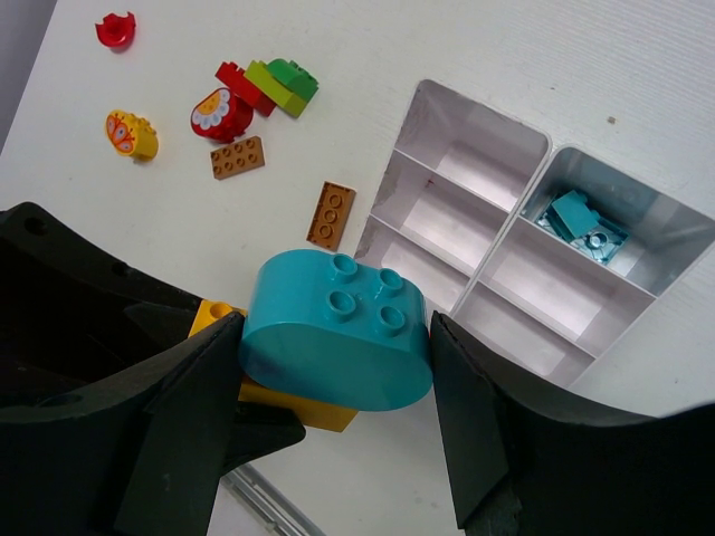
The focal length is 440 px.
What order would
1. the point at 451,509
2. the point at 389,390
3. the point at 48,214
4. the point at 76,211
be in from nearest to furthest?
the point at 389,390 < the point at 48,214 < the point at 451,509 < the point at 76,211

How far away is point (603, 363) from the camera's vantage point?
363 millimetres

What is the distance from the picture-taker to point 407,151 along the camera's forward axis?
1.078ft

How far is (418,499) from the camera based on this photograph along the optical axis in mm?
421

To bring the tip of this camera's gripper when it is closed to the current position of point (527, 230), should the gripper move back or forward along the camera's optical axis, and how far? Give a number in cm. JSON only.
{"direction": "forward", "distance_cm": 14.6}

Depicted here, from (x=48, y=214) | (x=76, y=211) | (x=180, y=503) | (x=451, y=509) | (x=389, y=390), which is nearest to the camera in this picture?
(x=180, y=503)

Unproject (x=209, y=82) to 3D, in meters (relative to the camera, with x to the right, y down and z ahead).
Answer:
(-0.174, -0.225, 0.508)

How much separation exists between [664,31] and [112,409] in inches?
17.72

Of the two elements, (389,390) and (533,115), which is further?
(533,115)

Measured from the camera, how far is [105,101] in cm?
57.2

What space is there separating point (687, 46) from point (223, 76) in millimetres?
421

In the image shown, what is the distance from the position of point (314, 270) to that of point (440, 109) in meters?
0.229

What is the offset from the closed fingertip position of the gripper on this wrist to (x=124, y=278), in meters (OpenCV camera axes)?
(-0.086, -0.015, 0.023)

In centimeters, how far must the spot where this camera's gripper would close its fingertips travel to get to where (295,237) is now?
33.0

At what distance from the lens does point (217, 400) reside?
0.116m

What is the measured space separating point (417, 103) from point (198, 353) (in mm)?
247

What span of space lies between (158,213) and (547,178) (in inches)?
17.73

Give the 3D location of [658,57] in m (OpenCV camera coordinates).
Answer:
(0.241, -0.174, 0.346)

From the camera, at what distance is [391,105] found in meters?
0.428

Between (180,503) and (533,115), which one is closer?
(180,503)

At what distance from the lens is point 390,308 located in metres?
0.133

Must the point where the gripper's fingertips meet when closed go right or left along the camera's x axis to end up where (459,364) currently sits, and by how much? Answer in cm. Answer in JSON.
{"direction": "right", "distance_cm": 3.1}

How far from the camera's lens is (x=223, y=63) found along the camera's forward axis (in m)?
0.462

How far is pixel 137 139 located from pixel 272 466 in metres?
0.409

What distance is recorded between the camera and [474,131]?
1.091ft

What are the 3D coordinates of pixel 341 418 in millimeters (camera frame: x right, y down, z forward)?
(-6, 53, 162)
